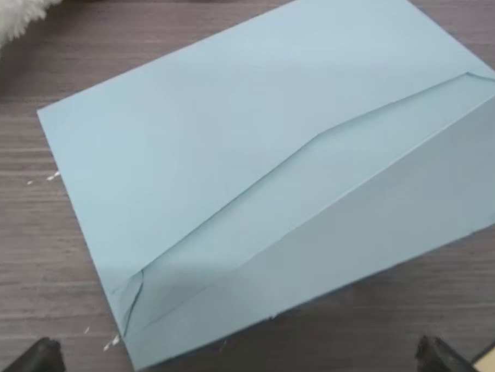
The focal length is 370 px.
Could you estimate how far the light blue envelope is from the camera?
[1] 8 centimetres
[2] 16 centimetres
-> 2
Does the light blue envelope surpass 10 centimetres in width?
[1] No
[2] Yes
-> 2
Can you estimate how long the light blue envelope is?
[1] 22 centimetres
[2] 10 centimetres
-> 1
